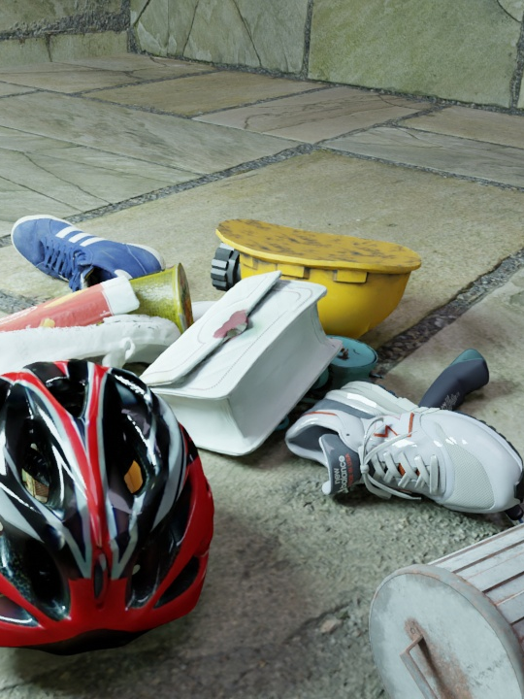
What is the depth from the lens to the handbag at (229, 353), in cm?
91.9
